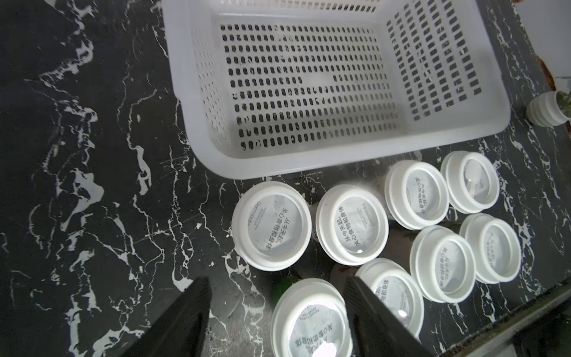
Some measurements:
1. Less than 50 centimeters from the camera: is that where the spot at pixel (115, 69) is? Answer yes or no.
yes
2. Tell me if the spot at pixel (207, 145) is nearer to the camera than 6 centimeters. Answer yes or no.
no
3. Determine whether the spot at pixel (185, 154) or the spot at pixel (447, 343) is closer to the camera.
the spot at pixel (185, 154)
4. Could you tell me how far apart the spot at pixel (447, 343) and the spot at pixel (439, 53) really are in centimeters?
~37.5 centimeters
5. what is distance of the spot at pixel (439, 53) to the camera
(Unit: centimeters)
~27.5 centimeters
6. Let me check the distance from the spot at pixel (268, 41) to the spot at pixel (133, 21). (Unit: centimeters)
~16.7 centimeters
